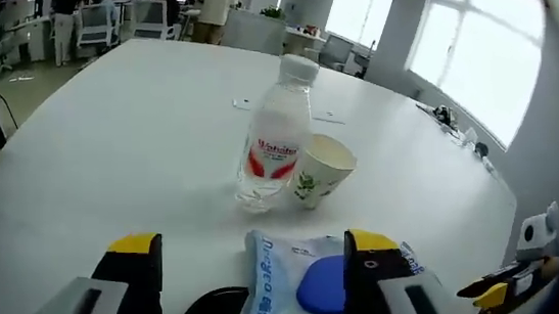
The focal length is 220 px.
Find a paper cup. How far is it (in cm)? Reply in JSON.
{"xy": [324, 171], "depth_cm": 22.4}
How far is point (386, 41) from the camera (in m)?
2.44
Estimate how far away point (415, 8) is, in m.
1.84
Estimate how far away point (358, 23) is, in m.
3.09
